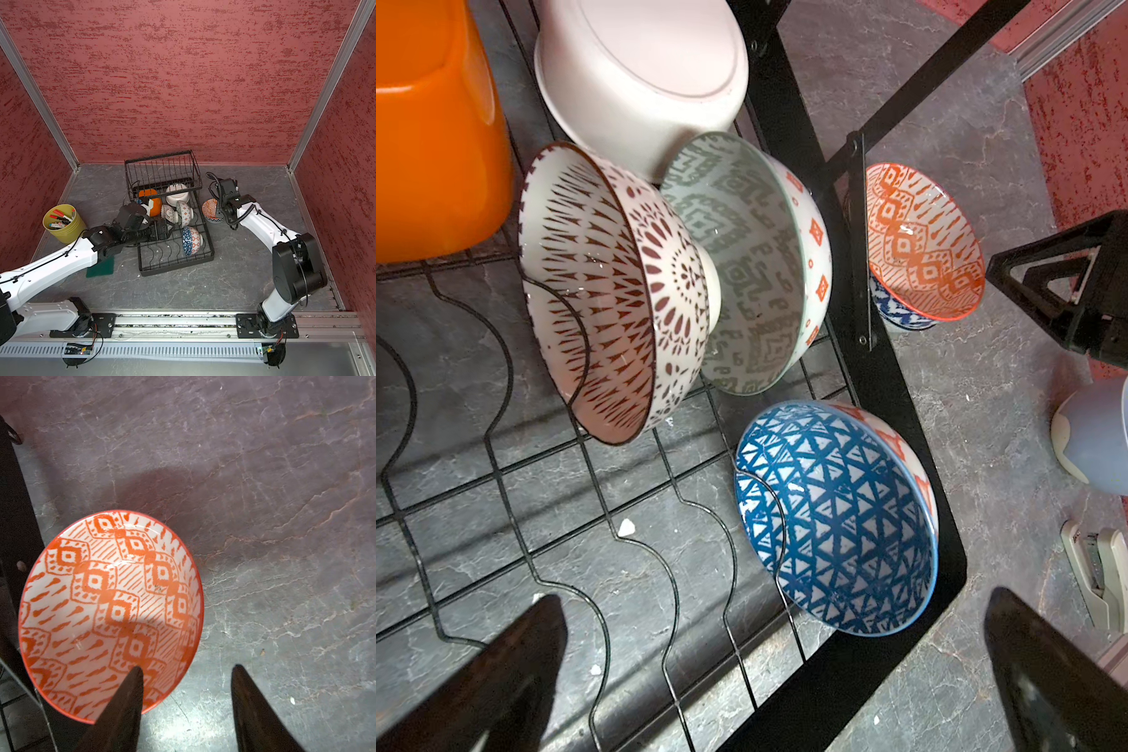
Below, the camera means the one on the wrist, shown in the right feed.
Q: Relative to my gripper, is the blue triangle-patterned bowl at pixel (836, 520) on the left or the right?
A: Right
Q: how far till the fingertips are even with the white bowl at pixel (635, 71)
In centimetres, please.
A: 17.3 cm
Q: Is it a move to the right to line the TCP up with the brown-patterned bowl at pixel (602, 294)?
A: No
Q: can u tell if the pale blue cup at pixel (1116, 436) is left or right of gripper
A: Right
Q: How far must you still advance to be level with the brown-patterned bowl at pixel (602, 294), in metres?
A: 0.158 m
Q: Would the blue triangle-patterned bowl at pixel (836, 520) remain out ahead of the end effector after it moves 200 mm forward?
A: No
